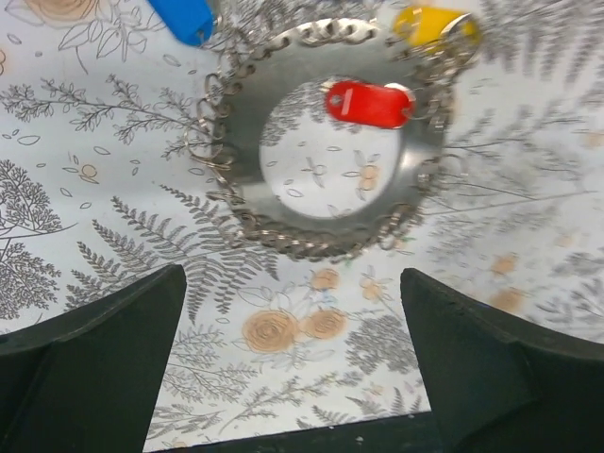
Looking from the camera, should the label 'the blue key @ column 184, row 17 is on the right of the yellow key @ column 434, row 24' be rejected? yes
Sweeping a sheet leftward across the whole view, which ends up covered last: the red key @ column 368, row 102 or the blue key @ column 184, row 17? the blue key
